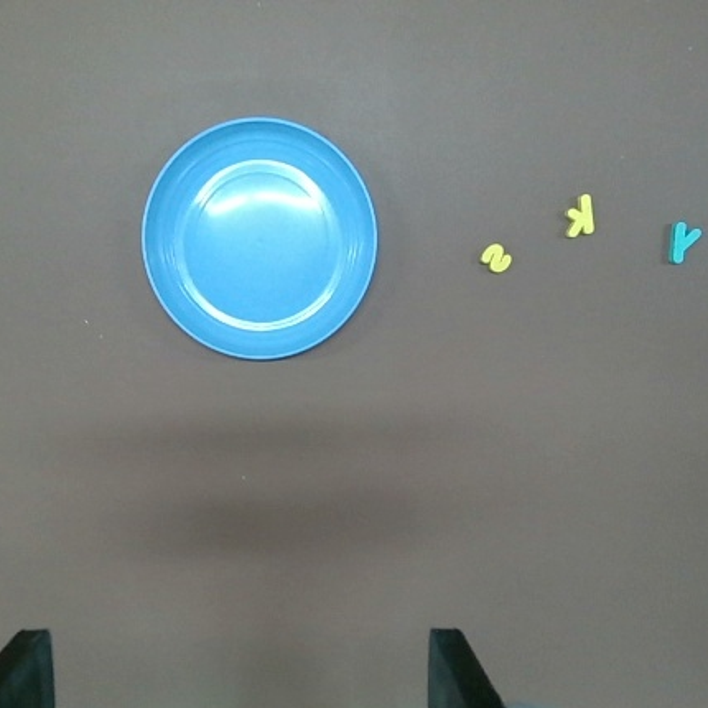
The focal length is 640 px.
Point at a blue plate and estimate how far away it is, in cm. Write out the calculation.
Position in the image: (257, 218)
Opposite edges: (259, 119), (259, 358)
Span in pixels = 358 − 119 = 239 px
Physical span ≈ 19.7 cm
Depth = focal length × physical span ÷ span in pixels = 640 × 19.7 ÷ 239 = 52.8 cm
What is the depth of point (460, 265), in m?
0.560
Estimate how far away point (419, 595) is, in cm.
62.5
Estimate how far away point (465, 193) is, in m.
0.548
